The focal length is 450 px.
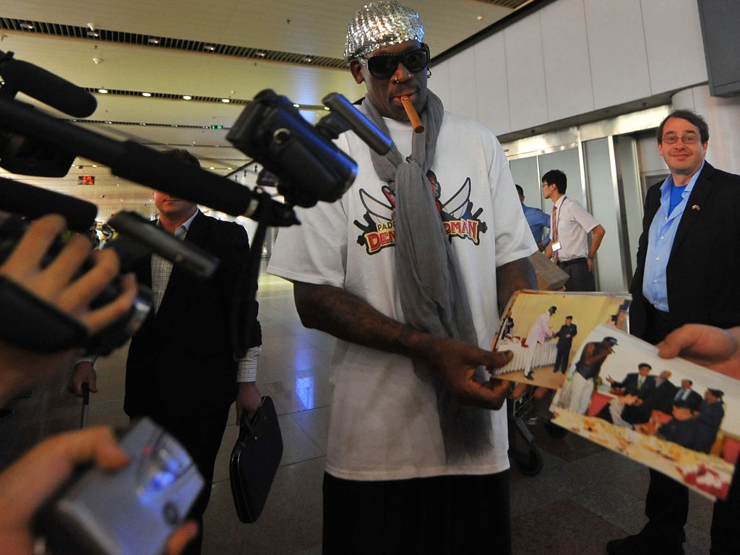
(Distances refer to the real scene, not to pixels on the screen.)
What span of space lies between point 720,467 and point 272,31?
907cm

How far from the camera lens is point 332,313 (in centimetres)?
116

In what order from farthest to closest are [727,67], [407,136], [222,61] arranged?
[222,61] > [727,67] > [407,136]

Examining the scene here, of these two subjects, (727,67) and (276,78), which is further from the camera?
(276,78)

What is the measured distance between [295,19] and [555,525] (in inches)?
317

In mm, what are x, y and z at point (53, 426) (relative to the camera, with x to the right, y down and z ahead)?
(-2567, 1212, 3686)

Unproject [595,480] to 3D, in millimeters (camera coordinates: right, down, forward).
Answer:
(1333, 1200, 2688)

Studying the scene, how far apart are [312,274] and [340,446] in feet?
1.49

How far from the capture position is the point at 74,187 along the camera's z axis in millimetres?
24391

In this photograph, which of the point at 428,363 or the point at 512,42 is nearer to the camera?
the point at 428,363

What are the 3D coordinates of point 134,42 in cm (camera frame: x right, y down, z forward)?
(-433, -432, 834)

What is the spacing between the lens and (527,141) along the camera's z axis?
28.1ft

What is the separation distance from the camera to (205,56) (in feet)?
29.7

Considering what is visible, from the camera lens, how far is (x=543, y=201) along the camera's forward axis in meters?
8.60

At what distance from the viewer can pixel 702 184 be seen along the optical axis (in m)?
2.12

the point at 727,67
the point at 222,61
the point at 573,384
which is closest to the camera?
the point at 573,384

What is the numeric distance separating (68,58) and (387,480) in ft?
35.2

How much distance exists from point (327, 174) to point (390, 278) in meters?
0.66

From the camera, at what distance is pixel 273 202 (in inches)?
23.0

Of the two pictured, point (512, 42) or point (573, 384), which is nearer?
point (573, 384)

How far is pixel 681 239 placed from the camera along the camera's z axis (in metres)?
2.10

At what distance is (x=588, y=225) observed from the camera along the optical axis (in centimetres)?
467

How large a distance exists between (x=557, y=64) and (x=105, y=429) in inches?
330
